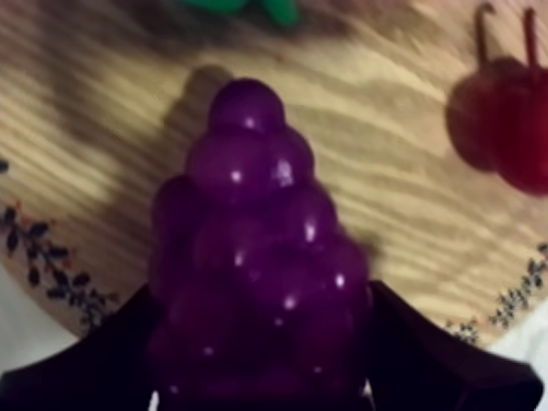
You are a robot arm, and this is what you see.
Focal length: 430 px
**Depth check: is the round wooden board at pixel column 49, row 132 in front of the spot at pixel column 362, row 202 from the camera's point of view?**
Yes

**Camera distance of the spot at pixel column 391, row 107? [cm] Number only.**
15

**how far away is the spot at pixel column 238, row 242 from the spot at pixel column 492, row 90
[cm] Number only.**
11

**Which is further off, the spot at pixel column 321, row 60 or the spot at pixel column 238, row 242?**
spot at pixel column 321, row 60

**Give the depth of the spot at pixel column 11, row 102 relative to the camera. [cm] Number only.**
12

**depth of the spot at pixel column 492, row 90
[cm] Number only.**
14

**Report the depth value at the spot at pixel column 197, row 204. [cm] Number only.**
10

